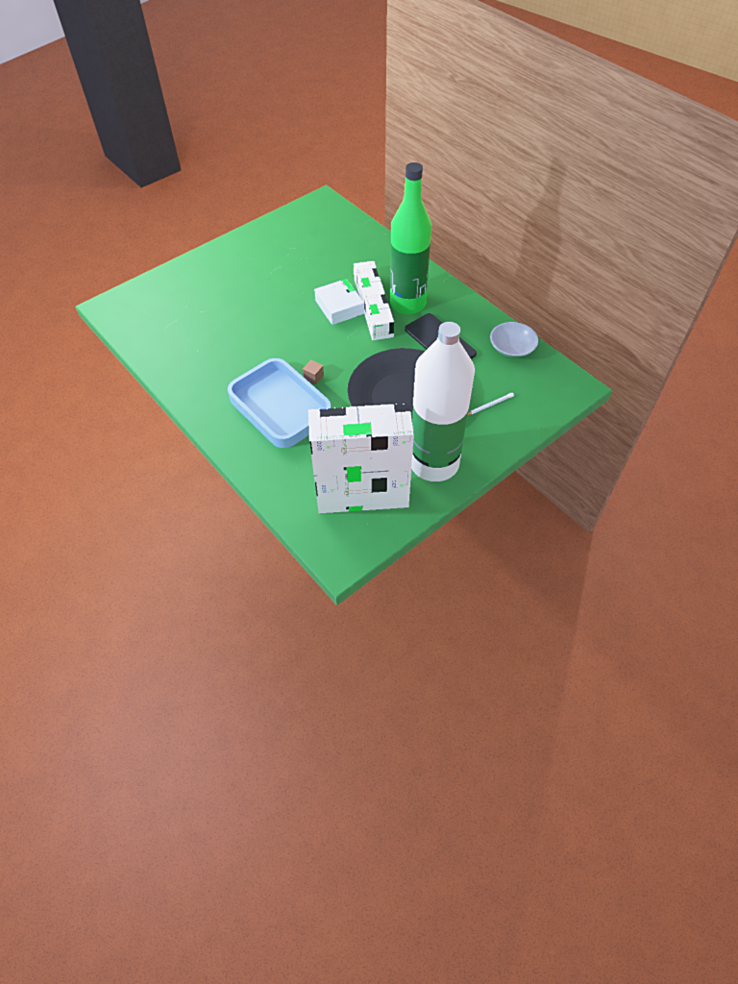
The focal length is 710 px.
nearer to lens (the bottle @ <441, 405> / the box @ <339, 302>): bottle
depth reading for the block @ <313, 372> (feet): 4.4
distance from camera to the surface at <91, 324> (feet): 4.8
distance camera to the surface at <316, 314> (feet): 4.8
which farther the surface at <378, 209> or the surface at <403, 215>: surface at <378, 209>
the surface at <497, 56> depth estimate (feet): 4.5
